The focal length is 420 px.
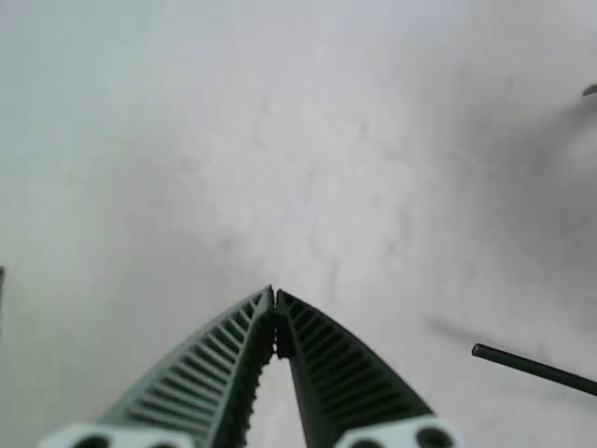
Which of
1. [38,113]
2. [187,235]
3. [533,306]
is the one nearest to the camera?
[533,306]

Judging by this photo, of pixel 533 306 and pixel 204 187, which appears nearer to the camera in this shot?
pixel 533 306

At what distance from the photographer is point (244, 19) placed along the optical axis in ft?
0.65

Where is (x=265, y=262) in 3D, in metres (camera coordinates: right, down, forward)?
(-0.010, 0.018, 0.175)

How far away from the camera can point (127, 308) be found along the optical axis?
181 mm

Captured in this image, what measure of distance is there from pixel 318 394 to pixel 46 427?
0.478 ft

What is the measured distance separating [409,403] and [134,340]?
0.428ft

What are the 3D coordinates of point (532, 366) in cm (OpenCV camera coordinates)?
(8.6, 5.2, 15.0)

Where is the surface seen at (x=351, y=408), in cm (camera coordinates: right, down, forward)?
(1.2, 3.7, 8.3)

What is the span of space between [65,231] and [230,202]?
0.254ft

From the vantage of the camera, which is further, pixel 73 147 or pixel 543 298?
pixel 73 147

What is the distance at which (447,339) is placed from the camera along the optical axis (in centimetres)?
15.9

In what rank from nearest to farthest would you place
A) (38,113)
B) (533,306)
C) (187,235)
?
1. (533,306)
2. (187,235)
3. (38,113)

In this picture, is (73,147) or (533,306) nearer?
(533,306)

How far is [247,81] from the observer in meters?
0.19

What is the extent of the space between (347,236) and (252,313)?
68 millimetres

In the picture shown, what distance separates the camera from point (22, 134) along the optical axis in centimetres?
20.6

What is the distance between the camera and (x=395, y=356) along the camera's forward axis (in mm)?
161

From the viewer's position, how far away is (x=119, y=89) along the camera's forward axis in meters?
0.20

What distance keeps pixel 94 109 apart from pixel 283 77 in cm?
9.1

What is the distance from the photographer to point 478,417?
0.500ft

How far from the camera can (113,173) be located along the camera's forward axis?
7.66 inches

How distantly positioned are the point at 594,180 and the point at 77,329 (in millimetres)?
216
